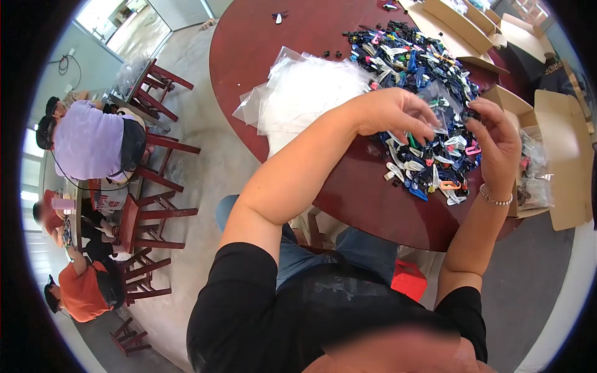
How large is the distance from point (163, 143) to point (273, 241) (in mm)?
1230

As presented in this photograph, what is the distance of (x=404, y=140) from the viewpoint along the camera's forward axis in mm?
276

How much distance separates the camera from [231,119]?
0.339 m

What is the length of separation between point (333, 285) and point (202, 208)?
1262 millimetres

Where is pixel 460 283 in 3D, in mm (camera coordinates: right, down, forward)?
(255, 170, 231)

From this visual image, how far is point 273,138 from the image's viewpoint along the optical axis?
12.86 inches

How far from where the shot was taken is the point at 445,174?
0.310 meters

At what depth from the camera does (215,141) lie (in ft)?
4.105

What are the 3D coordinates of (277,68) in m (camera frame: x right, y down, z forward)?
(-0.076, -0.236, 0.326)

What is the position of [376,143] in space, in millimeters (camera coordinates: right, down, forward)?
(111, -79, 329)

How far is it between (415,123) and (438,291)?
0.315 metres

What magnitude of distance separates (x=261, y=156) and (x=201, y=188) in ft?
3.753

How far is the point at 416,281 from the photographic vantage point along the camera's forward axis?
824 mm

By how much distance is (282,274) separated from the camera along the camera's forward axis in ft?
1.667

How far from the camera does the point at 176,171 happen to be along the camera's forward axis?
123.2 cm

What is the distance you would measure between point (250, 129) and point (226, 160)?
1.032m

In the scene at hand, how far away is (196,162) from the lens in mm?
1231
